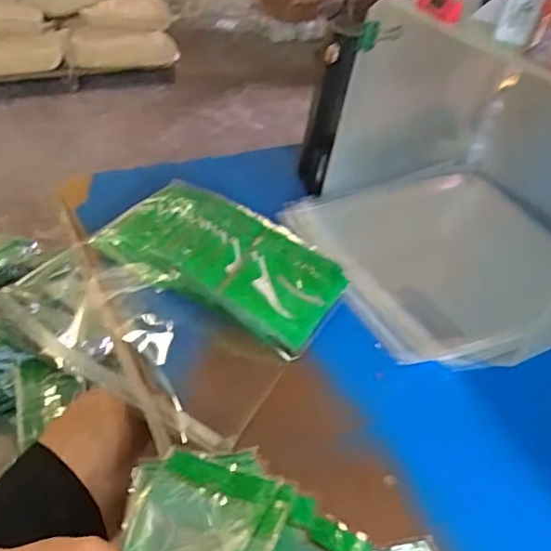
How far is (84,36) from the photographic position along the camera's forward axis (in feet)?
8.074

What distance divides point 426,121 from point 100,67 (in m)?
2.064

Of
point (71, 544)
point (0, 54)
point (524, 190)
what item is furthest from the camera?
point (0, 54)

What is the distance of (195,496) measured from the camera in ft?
1.432

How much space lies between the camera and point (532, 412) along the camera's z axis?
58.0 centimetres

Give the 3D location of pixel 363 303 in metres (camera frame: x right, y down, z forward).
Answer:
(0.101, 0.034, 0.662)

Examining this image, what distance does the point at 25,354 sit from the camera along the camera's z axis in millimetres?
1324

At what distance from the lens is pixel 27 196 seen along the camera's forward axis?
2049 millimetres

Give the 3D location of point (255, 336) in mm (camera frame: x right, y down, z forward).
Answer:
(-24, 68, 608)

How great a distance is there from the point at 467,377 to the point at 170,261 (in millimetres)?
348

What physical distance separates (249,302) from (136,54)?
7.454 ft

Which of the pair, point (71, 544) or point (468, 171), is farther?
point (468, 171)

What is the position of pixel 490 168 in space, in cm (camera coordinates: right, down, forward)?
(33.7, -16.7, 93.4)

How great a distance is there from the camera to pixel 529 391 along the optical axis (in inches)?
23.49

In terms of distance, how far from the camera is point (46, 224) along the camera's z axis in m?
1.824

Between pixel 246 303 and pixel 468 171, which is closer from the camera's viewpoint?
pixel 246 303

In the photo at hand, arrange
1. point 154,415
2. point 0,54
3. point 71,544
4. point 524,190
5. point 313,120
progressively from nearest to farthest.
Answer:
point 71,544 → point 154,415 → point 313,120 → point 524,190 → point 0,54

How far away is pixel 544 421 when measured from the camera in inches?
22.52

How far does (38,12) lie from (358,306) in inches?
91.79

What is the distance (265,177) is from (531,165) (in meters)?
0.399

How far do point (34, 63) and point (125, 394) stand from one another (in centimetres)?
241.3

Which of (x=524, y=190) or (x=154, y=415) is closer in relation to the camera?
(x=154, y=415)

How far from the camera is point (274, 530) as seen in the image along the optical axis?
0.394 meters
